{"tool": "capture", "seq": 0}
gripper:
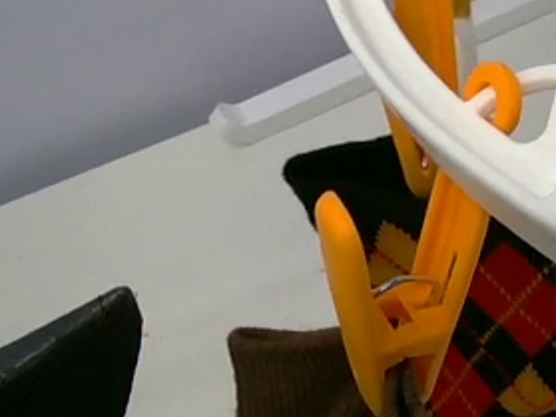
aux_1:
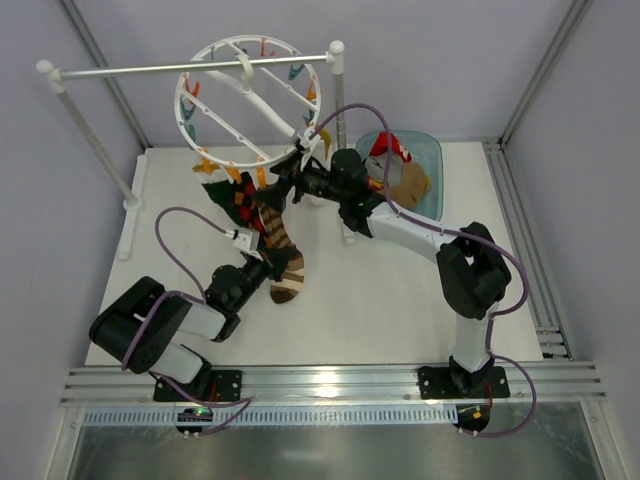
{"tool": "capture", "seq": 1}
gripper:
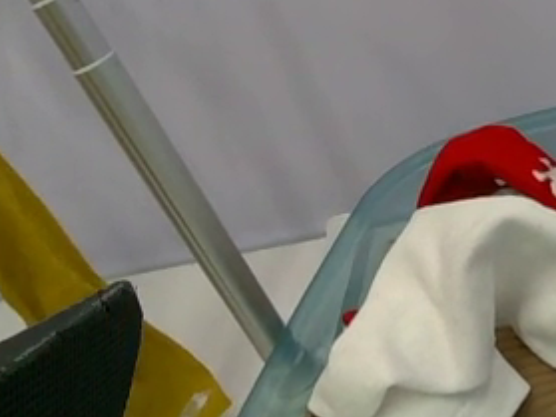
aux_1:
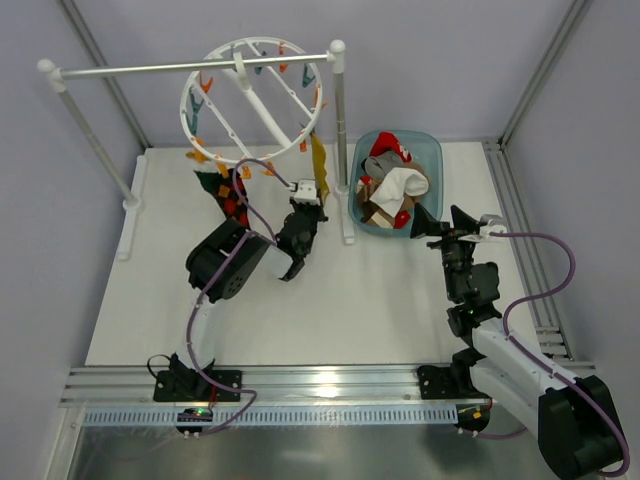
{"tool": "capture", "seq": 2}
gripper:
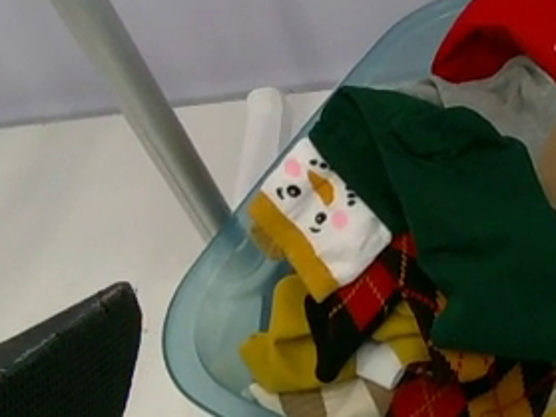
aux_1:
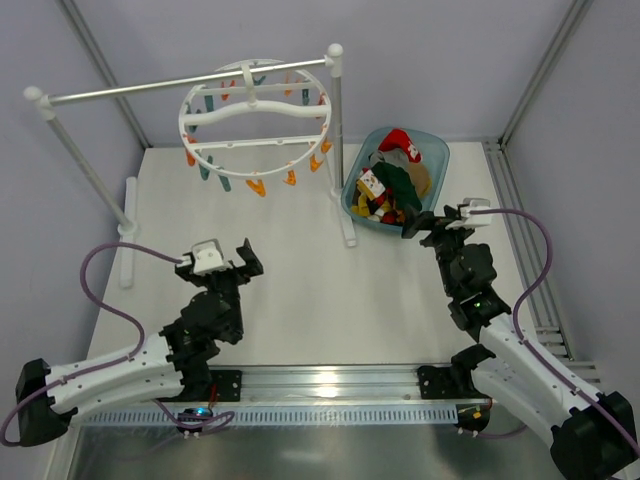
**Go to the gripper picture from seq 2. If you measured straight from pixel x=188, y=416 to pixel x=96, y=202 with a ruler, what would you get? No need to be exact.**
Roughly 229 mm

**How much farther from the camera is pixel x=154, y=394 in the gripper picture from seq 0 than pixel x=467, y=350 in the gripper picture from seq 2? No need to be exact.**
153 mm

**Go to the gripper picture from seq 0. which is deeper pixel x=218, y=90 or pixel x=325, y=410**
Pixel x=218, y=90

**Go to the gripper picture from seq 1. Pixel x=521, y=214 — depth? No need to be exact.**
Roughly 316 mm

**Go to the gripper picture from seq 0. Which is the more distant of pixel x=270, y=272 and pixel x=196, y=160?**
Pixel x=196, y=160

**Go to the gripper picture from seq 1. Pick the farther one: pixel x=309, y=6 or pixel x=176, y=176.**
Pixel x=309, y=6

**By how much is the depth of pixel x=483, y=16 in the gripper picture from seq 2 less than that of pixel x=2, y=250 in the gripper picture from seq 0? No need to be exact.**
148 mm

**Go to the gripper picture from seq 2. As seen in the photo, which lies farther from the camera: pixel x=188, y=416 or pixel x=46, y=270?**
Pixel x=46, y=270

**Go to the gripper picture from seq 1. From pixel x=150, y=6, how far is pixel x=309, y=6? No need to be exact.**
Roughly 127 mm

